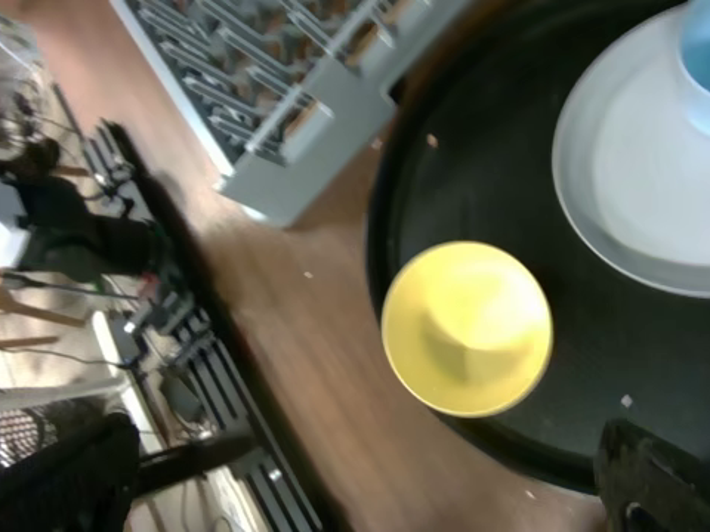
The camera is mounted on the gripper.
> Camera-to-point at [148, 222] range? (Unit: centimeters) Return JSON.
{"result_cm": 53.5}
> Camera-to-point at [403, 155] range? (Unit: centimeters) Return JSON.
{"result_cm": 41.3}
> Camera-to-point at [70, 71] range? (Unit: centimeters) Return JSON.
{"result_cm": 69.1}
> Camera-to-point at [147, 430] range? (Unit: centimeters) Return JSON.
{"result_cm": 168.6}
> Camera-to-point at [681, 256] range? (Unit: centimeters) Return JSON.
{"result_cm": 30.9}
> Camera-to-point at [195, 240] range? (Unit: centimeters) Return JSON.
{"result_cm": 54.1}
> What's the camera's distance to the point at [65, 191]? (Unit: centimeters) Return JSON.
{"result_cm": 44.7}
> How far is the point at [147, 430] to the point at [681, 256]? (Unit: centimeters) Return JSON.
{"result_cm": 176.7}
